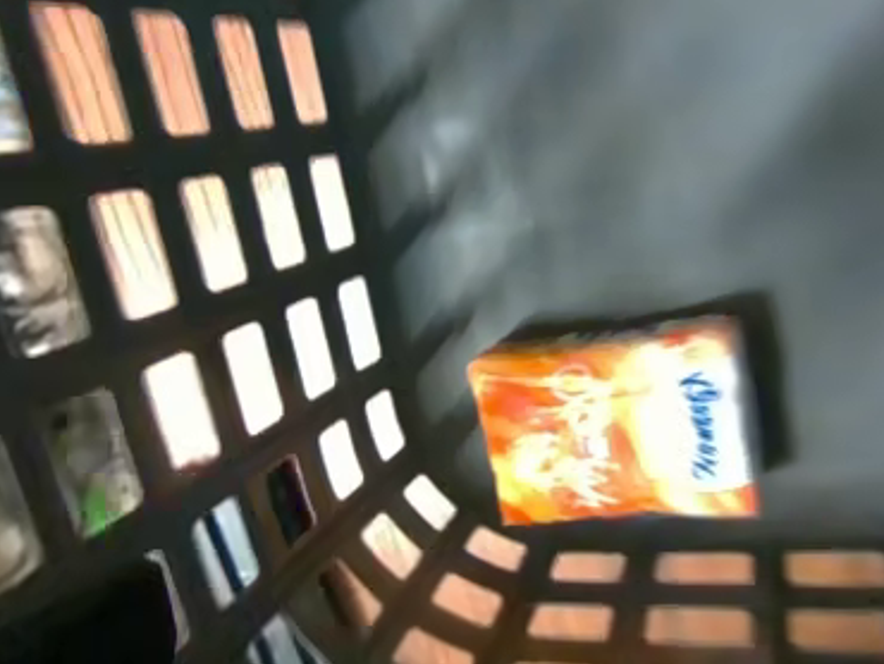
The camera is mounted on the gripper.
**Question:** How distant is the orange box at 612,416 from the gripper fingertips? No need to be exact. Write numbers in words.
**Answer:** twelve centimetres

